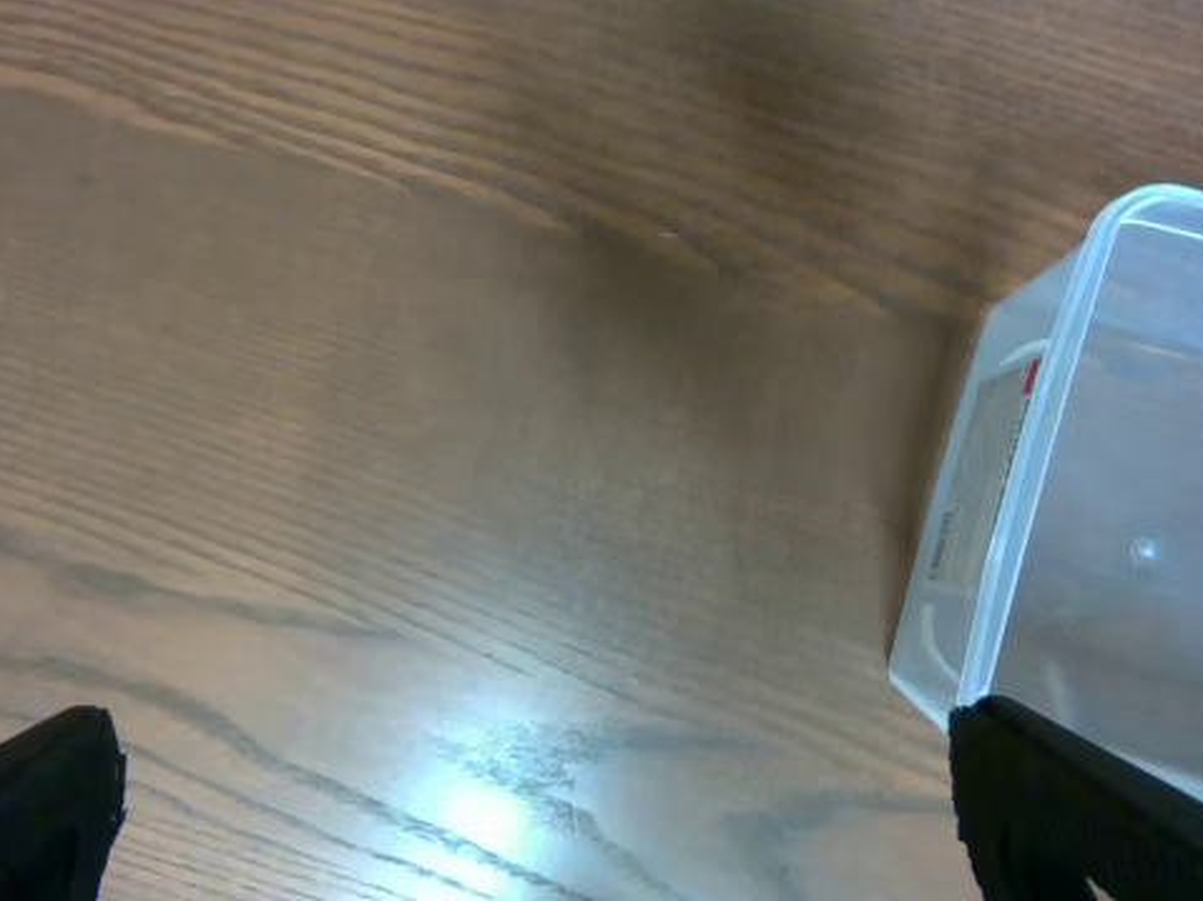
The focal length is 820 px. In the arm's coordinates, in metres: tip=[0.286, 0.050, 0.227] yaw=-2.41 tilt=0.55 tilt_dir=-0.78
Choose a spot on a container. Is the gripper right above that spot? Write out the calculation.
Container: at (1136, 578)
Spot straight below the gripper: (582, 591)
Error right in the picture ~ 0.220 m
Error up in the picture ~ 0.007 m
Picture right, in the arm's axes = (cos(yaw), sin(yaw)) = (cos(-2.41), sin(-2.41)) = (-0.744, -0.668)
Picture up, in the arm's axes = (-sin(yaw), cos(yaw)) = (0.668, -0.744)
Move = error right * picture right + error up * picture up = 0.220 * (-0.744, -0.668) + 0.007 * (0.668, -0.744) = (-0.159, -0.152) m
New position = tip + move = (0.286, 0.050) + (-0.159, -0.152) = (0.127, -0.102) m
Distance to move = sqrt((-0.159)**2 + (-0.152)**2) = 0.220 m
Lined up (within 0.02 m)? 0.220 >= 0.02, so no
